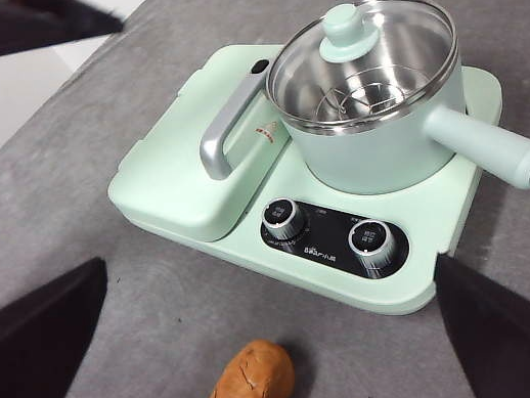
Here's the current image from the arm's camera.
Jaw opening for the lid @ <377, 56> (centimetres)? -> 9.7 centimetres
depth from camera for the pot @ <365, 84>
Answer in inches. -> 15.5 inches
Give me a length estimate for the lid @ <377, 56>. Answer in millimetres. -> 152 millimetres
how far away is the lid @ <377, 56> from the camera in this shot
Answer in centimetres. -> 39.1 centimetres
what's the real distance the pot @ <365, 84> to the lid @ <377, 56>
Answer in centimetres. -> 2.5 centimetres
